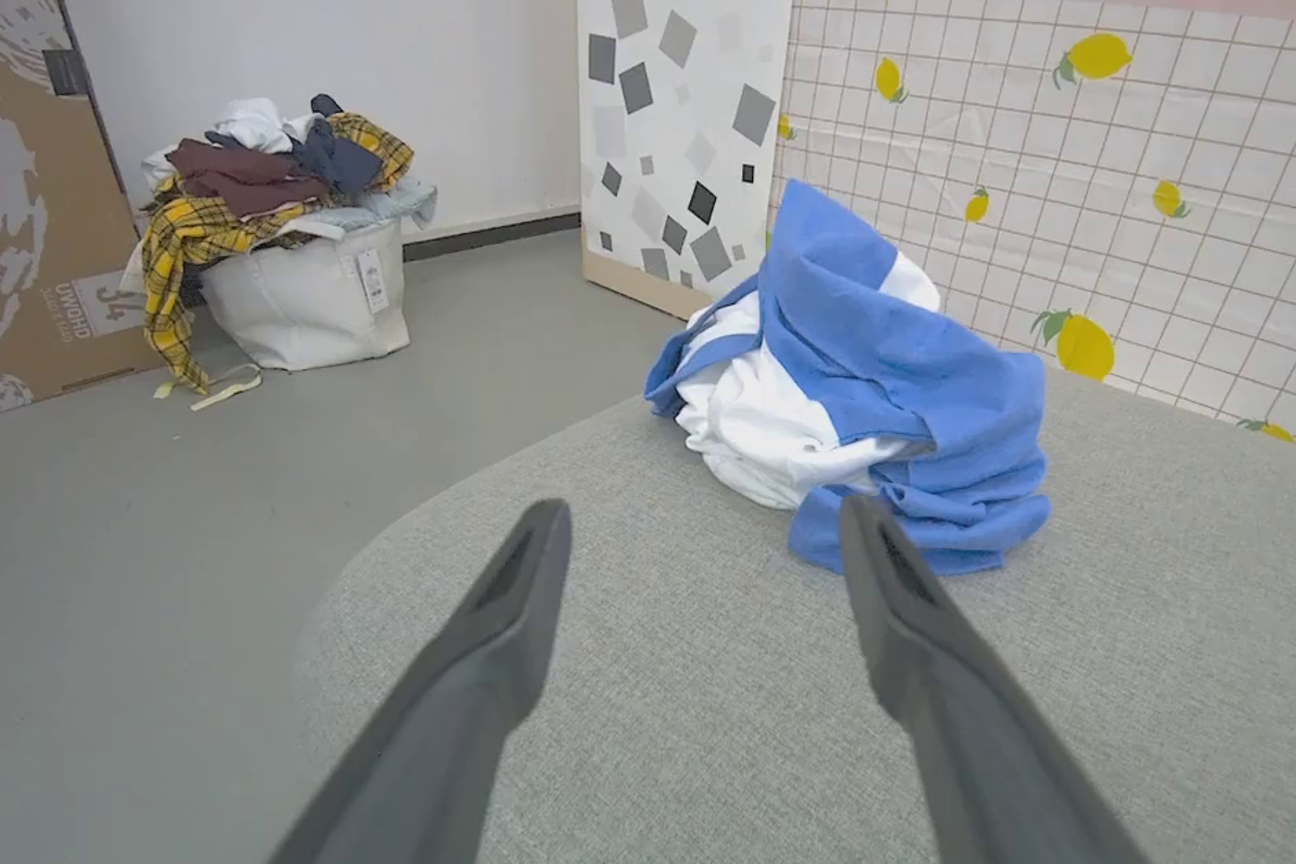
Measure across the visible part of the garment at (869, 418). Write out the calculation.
Physical size ~ 19.8 cm
Opposite edges: (718, 302), (1025, 538)
Size in the image = sqrt((1025 - 718)**2 + (538 - 302)**2) = 387 px
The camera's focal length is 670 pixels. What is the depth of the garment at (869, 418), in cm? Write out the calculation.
Depth = focal length * physical size / size in the image = 670 * 19.8 / 387 = 34.3 cm
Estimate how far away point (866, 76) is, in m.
1.027
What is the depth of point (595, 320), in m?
1.547
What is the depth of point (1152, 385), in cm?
91.3
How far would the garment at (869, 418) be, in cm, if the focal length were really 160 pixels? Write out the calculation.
Depth = focal length * physical size / size in the image = 160 * 19.8 / 387 = 8.2 cm
